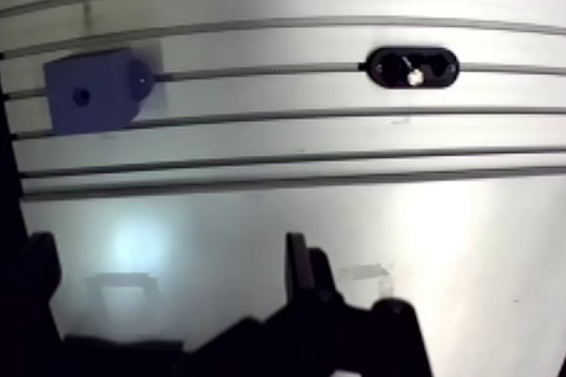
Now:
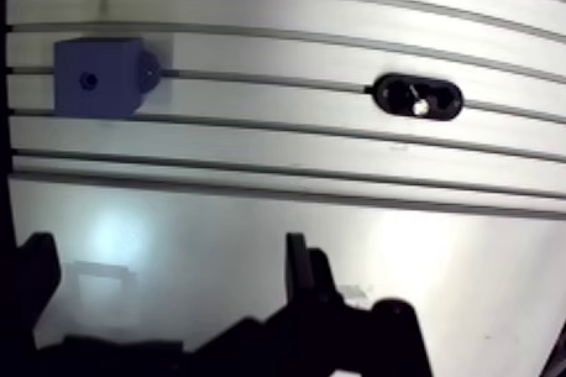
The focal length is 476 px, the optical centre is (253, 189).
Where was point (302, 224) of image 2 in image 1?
[312, 209]
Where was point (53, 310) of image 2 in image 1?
[80, 322]
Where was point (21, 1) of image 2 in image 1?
[7, 28]
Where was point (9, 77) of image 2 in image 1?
[6, 103]
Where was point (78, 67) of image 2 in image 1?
[69, 84]
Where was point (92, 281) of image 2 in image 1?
[114, 291]
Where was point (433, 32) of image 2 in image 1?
[418, 0]
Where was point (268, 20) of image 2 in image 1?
[252, 11]
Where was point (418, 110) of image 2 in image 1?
[413, 81]
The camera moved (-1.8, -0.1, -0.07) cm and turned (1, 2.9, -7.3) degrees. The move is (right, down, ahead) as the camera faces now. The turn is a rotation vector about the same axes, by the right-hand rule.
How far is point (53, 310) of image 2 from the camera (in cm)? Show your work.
Same point in image 1: (80, 322)
Lens distortion: too large to triangulate
Depth: about 59.3 cm
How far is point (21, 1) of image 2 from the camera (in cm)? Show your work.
Same point in image 1: (7, 28)
Lens distortion: too large to triangulate
Depth: about 46.2 cm
